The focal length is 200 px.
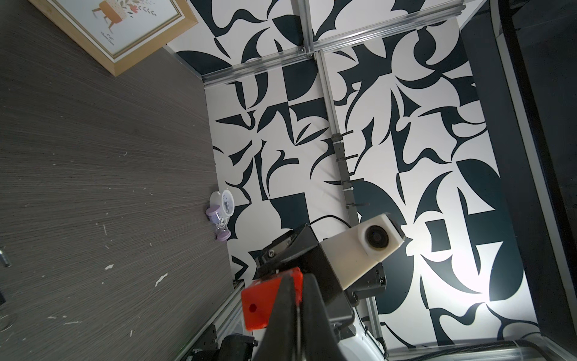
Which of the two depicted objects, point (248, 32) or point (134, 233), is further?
point (248, 32)

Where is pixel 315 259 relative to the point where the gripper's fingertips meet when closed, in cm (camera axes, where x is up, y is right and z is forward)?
(-3.0, 2.1, 10.8)

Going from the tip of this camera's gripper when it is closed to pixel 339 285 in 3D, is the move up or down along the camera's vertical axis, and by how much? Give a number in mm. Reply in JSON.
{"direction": "down", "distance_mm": 48}

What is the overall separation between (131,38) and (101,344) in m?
0.479

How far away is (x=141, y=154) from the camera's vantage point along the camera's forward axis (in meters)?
0.429

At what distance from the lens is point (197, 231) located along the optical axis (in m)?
0.557

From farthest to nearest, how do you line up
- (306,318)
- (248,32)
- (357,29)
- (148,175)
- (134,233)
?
1. (357,29)
2. (248,32)
3. (148,175)
4. (134,233)
5. (306,318)

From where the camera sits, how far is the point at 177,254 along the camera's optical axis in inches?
18.53

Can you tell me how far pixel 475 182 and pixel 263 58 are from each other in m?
0.831

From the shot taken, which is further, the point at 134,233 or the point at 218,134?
the point at 218,134

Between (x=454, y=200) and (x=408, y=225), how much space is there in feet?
0.539

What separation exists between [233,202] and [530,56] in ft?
8.031

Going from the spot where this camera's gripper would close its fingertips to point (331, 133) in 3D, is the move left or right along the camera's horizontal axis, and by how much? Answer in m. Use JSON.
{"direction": "right", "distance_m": 0.131}

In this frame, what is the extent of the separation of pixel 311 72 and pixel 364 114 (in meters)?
0.245

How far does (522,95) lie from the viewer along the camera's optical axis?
1.573 meters

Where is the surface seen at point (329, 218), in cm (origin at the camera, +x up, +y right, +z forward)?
(-15.2, 11.9, 71.5)

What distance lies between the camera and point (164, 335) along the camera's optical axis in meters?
0.401

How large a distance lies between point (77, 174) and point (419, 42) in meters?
0.961

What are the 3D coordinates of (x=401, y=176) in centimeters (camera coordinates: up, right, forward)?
(-1.2, 36.1, 68.6)

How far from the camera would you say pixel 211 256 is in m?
0.595

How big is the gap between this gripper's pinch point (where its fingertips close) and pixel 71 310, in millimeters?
376

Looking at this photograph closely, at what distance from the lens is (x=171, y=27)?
396 mm

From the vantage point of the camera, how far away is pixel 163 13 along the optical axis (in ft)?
1.240

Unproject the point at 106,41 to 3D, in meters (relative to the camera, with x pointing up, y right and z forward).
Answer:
(0.219, -0.338, 0.359)

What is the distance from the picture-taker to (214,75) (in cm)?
77.7

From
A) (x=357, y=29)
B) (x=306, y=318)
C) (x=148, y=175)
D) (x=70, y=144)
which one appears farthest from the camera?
(x=357, y=29)

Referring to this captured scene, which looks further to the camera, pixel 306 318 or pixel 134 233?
pixel 134 233
